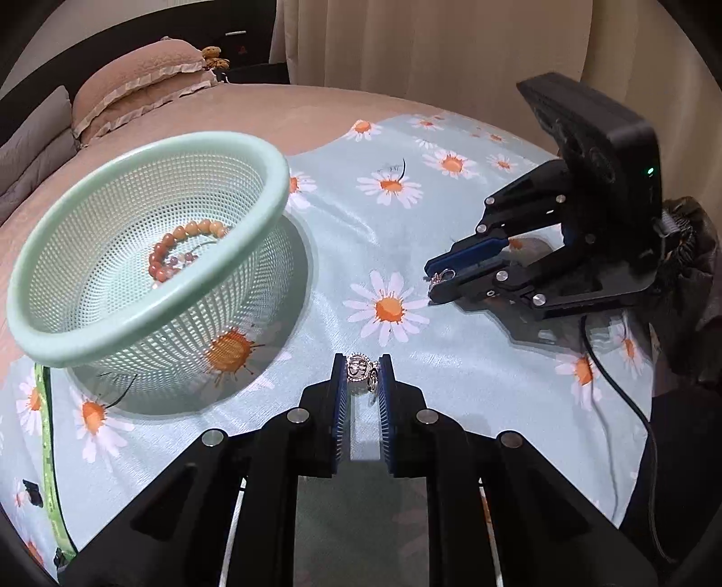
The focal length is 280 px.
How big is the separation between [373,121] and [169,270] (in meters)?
0.379

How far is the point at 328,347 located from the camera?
0.155 meters

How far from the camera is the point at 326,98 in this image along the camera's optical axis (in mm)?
536

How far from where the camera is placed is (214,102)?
1.872 ft

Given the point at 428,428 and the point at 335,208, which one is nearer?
the point at 428,428

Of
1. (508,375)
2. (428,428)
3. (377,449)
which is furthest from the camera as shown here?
(508,375)

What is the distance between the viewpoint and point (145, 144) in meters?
0.384

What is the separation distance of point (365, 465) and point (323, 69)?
1614mm

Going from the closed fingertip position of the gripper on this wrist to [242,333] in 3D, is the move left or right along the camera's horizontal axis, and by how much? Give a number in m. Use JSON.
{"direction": "left", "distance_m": 0.069}

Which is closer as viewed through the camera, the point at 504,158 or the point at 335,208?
the point at 335,208

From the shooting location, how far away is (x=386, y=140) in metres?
0.317

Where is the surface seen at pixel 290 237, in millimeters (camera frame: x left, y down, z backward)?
(53, -43, -206)

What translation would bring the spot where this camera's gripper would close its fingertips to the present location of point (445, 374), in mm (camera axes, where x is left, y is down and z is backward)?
(-48, 10, -17)

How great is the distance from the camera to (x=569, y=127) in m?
0.087

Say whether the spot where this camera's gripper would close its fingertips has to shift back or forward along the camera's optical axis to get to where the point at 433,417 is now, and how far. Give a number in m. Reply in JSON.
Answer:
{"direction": "back", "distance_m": 0.053}

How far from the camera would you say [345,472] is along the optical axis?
0.113m

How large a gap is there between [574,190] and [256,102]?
2.192ft

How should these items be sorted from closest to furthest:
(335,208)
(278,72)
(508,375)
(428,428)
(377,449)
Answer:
(428,428)
(377,449)
(508,375)
(335,208)
(278,72)

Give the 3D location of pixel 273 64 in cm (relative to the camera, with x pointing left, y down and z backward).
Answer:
(50.2, -132.6, -114.3)

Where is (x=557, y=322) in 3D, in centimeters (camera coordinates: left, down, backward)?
(-14.8, 2.1, -17.0)

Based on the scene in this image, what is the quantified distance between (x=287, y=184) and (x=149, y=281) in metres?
0.133

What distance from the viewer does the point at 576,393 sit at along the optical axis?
0.442 ft

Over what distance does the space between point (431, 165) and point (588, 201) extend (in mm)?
201

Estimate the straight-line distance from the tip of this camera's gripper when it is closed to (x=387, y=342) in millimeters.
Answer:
35

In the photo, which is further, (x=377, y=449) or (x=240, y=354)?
(x=240, y=354)

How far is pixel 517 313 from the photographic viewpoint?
173mm

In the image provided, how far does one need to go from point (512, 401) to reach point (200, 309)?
167 millimetres
